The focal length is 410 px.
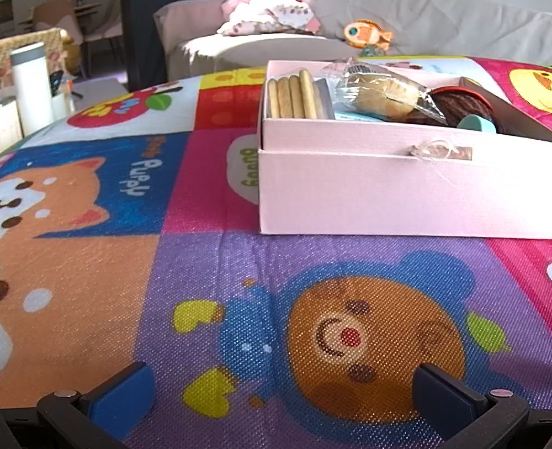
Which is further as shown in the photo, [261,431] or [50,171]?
[50,171]

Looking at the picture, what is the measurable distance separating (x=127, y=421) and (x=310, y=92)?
22.4 cm

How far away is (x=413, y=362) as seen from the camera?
0.159 m

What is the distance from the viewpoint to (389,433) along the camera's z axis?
130mm

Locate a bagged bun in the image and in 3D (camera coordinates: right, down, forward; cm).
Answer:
[382,96], at (7.5, -9.2, 27.9)

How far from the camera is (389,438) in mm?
128

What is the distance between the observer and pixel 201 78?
49.4cm

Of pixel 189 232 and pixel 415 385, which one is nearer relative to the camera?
pixel 415 385

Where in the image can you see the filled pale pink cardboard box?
[412,188]

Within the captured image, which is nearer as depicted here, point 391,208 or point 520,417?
point 520,417

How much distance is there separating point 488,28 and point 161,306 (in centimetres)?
133.9

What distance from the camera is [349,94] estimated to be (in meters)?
0.283

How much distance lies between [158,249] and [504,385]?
0.617 ft

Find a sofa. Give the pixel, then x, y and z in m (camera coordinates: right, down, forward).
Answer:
(445, 25), at (0.578, -0.708, 1.233)

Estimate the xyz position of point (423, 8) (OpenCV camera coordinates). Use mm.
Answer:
(531, -808, 1306)

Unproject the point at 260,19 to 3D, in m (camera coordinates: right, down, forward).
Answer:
(-0.074, -0.982, 1.799)

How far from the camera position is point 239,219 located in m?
0.255

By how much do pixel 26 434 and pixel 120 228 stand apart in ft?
0.586

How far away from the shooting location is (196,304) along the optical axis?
0.188 meters

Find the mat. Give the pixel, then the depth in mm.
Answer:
(180,281), 202 mm

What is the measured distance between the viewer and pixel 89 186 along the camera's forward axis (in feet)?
0.972
